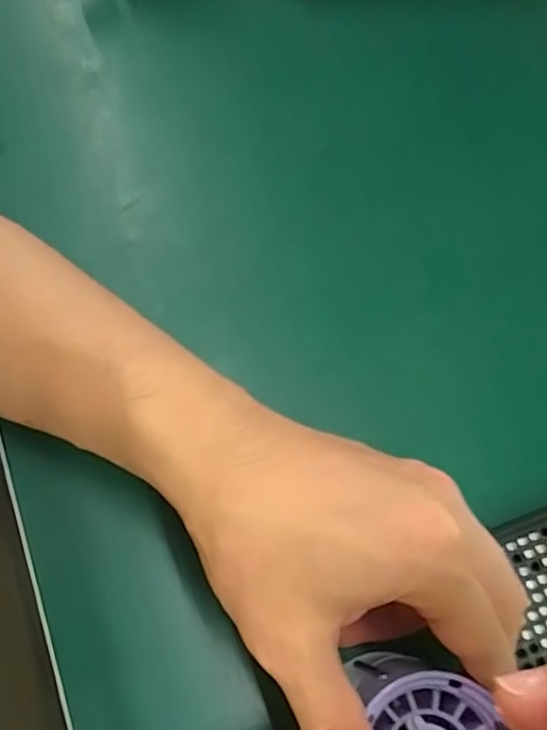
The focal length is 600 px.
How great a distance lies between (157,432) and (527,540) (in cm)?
18.4

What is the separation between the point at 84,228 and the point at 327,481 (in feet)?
0.685

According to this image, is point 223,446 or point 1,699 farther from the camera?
point 1,699

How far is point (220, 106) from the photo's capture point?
15.00 inches

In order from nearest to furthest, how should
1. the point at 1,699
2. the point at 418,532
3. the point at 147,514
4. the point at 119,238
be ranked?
1. the point at 418,532
2. the point at 147,514
3. the point at 119,238
4. the point at 1,699

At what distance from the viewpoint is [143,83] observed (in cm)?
37.7

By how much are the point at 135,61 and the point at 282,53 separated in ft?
0.299

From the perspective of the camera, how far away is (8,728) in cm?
36.2

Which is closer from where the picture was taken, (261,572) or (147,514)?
(261,572)

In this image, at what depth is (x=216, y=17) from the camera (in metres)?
0.392

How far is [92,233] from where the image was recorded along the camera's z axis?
1.072 ft

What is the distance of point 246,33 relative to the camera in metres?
0.395

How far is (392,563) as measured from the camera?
187mm

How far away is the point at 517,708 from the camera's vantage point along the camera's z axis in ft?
0.483

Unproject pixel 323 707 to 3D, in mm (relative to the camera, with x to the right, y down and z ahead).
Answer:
(16, 115, 196)

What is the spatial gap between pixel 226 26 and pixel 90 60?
0.304 feet

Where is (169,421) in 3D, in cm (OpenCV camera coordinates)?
(-3.7, 2.1, 20.5)

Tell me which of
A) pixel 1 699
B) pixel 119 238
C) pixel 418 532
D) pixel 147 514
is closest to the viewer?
pixel 418 532

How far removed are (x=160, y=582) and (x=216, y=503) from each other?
0.362 ft

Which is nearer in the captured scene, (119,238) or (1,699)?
(119,238)

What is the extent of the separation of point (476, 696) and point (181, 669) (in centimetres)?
13.0

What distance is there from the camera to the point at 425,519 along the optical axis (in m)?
0.192

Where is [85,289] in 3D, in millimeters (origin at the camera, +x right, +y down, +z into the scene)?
(-77, -29, 237)
